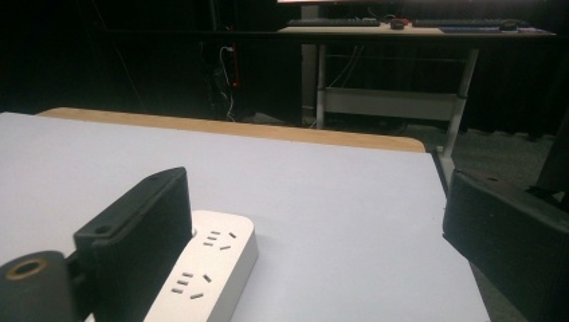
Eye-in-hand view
[INFO] the strip located at x=218, y=263 distance to camera: 20.8 centimetres.
[INFO] the surface at x=395, y=175 camera range: 35.6 centimetres.
[INFO] the surface at x=101, y=78 depth beyond the surface at x=124, y=146: 76.1 centimetres.
[INFO] point-to-point distance the surface at x=22, y=136–the surface at x=395, y=175: 57.5 centimetres.
[INFO] closest to lens, the surface at x=22, y=136 or the surface at x=98, y=19: The surface at x=22, y=136.
[INFO] depth reading for the surface at x=310, y=177: 35.3 centimetres.
[INFO] the surface at x=122, y=78 distance to camera: 128.3 centimetres.
